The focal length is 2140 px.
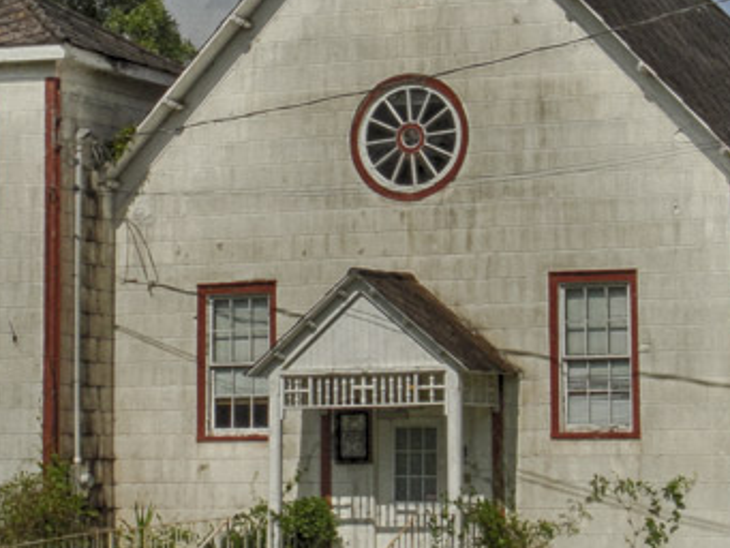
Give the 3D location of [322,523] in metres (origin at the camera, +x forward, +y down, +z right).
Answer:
(25.65, 2.98, -0.51)

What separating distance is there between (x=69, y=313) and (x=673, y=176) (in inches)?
305

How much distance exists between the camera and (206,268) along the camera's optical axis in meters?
27.2

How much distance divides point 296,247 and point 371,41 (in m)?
2.73

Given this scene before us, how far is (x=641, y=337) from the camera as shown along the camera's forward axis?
972 inches

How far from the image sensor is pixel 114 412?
90.1ft

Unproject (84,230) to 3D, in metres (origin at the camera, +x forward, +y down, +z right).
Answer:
(27.04, -0.56, -3.56)

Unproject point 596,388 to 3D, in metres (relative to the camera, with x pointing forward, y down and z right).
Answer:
(25.00, 1.33, 2.69)

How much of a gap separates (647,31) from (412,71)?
2941 mm

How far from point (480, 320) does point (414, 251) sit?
122cm

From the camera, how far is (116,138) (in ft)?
91.7

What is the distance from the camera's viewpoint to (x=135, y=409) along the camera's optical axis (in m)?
27.3

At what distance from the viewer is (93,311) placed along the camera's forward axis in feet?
89.5

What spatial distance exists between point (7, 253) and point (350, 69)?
192 inches

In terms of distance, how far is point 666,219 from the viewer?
24.7 meters

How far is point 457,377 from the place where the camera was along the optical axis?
79.4 ft

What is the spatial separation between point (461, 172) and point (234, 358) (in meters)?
3.79

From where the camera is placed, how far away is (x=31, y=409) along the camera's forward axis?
86.9ft
